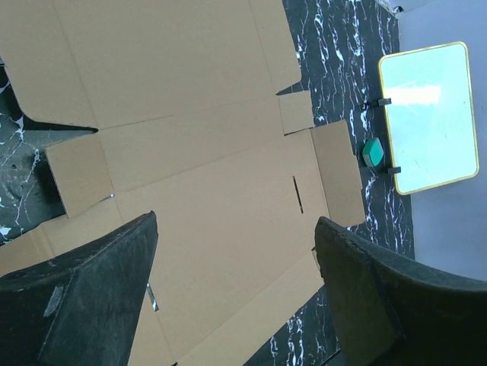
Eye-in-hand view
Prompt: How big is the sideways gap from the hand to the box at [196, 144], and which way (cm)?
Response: Left 4.6 centimetres.

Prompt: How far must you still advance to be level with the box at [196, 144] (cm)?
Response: 16.7 centimetres.

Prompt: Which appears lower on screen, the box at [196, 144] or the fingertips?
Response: The fingertips.

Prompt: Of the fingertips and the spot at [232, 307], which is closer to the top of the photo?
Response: The fingertips.

